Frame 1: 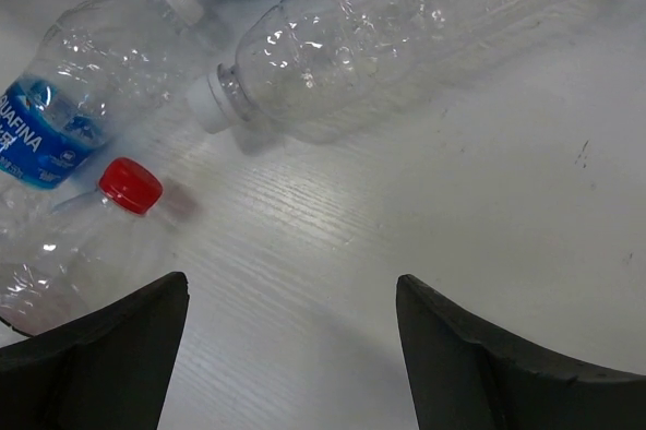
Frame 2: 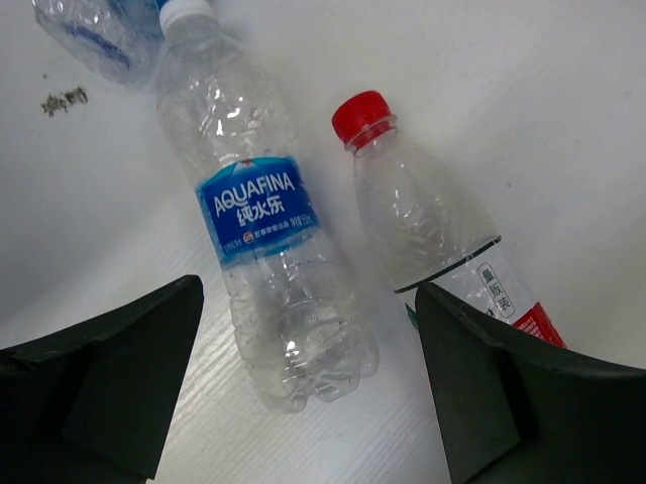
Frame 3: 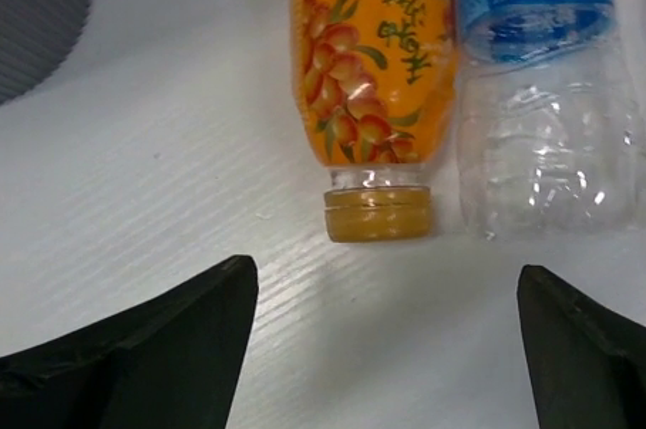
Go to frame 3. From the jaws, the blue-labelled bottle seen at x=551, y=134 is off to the right as seen in the photo.
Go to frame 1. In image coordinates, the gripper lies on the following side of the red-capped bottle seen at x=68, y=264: right.
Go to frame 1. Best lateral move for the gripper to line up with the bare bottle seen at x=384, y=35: right.
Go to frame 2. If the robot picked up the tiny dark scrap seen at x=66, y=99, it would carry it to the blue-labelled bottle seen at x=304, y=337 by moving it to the right in the frame.
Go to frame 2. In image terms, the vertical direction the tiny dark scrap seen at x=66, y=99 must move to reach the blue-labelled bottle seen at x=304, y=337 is down.
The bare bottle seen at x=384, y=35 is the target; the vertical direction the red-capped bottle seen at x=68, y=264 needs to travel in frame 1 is up.
